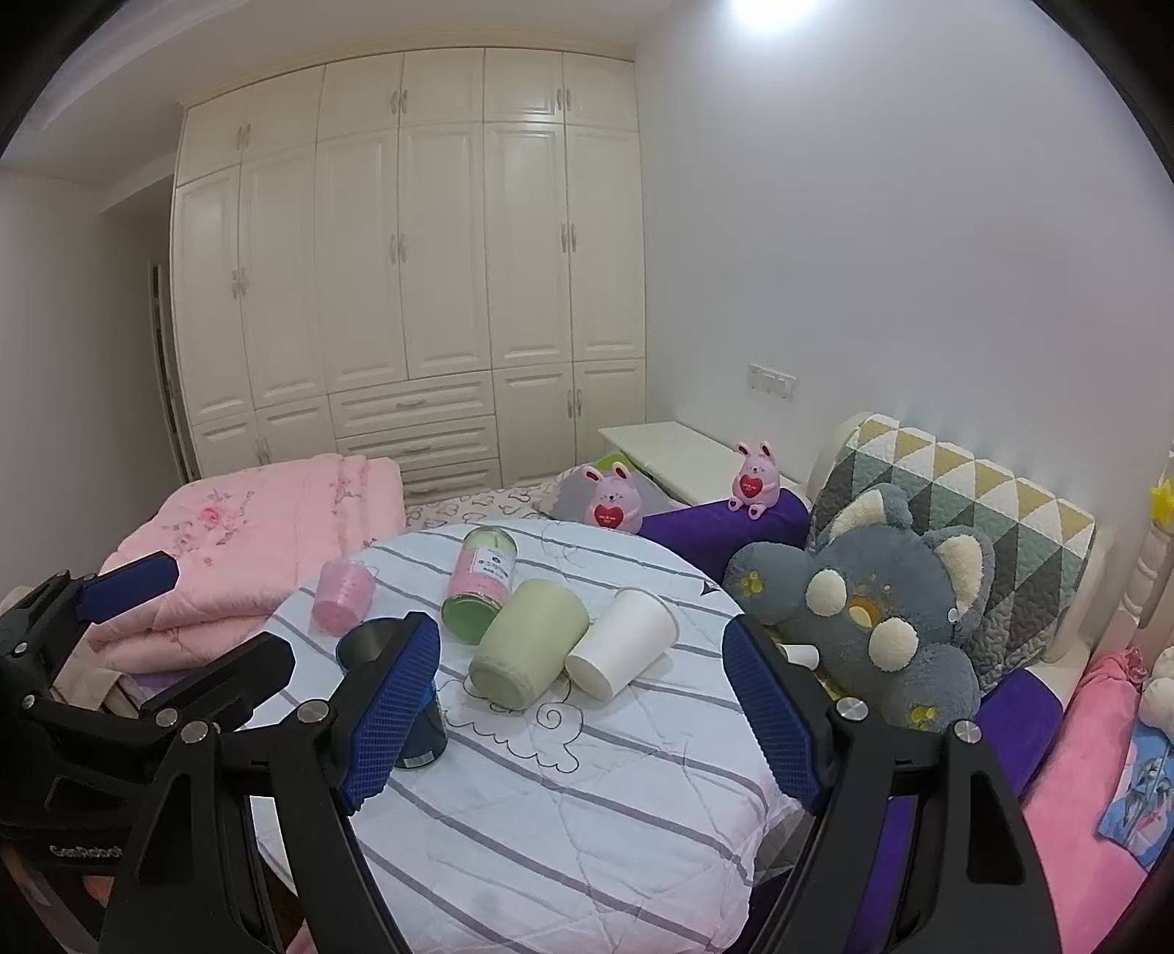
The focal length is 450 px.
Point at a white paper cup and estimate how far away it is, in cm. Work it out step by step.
Pixel: (623, 649)
Opposite edges: (584, 691), (661, 599)
Apparent size = √((661 − 584)² + (691 − 599)²) = 120 px
Actual size ≈ 10.4 cm
Distance from the camera = focal length × actual size ÷ apparent size = 450 × 10.4 ÷ 120 = 39.0 cm
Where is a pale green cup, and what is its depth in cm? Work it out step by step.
Pixel: (530, 641)
Opposite edges: (492, 623), (563, 666)
Apparent size = √((563 − 492)² + (666 − 623)²) = 83 px
Actual size ≈ 7.0 cm
Distance from the camera = focal length × actual size ÷ apparent size = 450 × 7.0 ÷ 83 = 38.0 cm
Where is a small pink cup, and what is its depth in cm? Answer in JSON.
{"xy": [340, 602], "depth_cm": 41.9}
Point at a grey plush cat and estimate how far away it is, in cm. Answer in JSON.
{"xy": [865, 623], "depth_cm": 66.7}
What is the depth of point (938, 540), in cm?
62.1
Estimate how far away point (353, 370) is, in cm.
182.5
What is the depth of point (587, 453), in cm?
235.5
